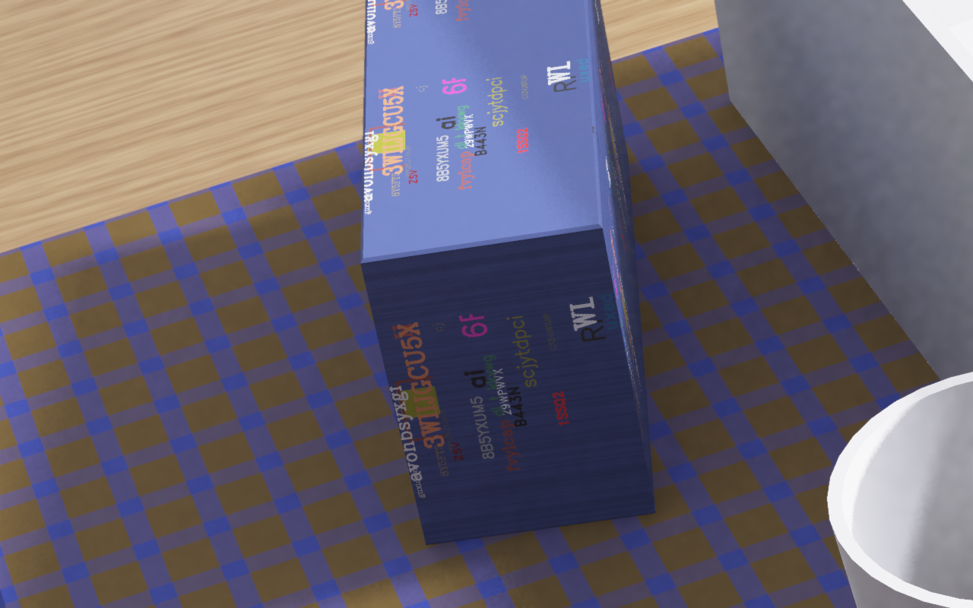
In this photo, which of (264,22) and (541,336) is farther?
(264,22)

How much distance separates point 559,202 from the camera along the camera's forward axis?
939mm

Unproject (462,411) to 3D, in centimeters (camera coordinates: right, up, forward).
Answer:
(-0.6, -2.6, 96.1)

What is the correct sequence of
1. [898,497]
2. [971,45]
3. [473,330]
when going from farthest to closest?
[971,45], [473,330], [898,497]

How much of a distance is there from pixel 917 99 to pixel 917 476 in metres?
0.133

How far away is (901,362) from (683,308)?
66 mm

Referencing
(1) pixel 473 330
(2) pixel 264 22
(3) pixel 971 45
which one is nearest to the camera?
(1) pixel 473 330

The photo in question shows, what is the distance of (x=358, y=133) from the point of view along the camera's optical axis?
2.290 meters

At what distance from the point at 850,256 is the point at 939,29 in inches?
5.70

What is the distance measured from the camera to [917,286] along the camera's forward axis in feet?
3.274

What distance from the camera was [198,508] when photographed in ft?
3.328

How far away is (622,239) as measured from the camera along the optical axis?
101.0 cm

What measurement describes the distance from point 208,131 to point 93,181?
7.6 centimetres

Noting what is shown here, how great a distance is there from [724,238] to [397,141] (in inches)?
5.25

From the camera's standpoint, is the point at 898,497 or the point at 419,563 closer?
the point at 898,497

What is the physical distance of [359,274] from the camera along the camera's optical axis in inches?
42.72

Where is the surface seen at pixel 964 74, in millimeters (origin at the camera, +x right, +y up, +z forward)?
(110, 53, 902)

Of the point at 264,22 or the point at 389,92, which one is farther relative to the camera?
the point at 264,22

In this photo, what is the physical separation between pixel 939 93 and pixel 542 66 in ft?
0.367

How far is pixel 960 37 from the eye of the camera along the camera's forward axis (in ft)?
3.685

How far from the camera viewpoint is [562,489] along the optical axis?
0.976 metres

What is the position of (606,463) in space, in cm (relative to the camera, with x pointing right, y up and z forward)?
(3.0, -4.0, 97.1)

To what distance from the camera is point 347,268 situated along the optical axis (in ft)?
3.571
